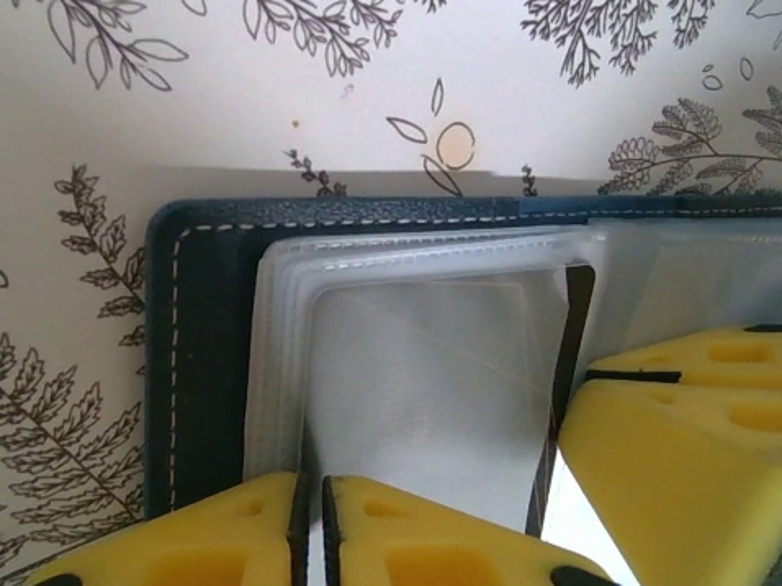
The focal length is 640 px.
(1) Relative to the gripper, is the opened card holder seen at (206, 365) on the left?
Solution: yep
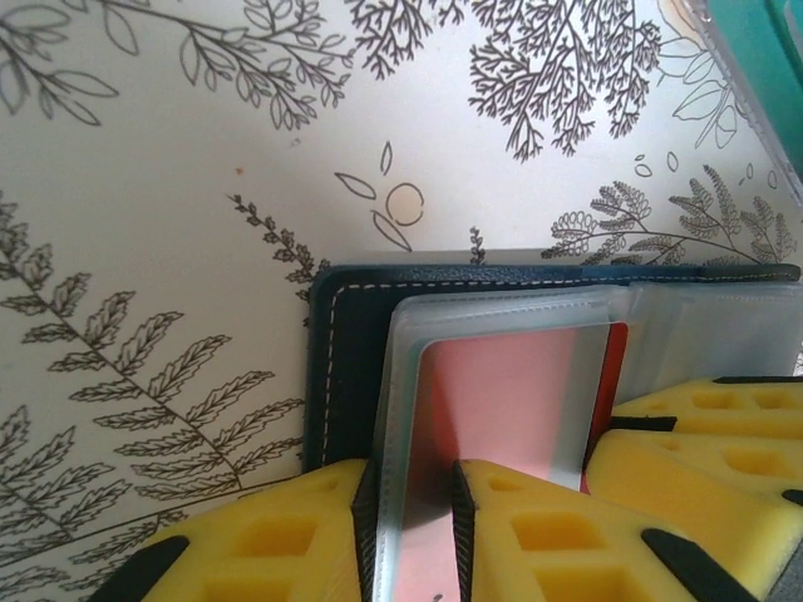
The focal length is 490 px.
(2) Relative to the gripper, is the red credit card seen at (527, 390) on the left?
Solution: nope
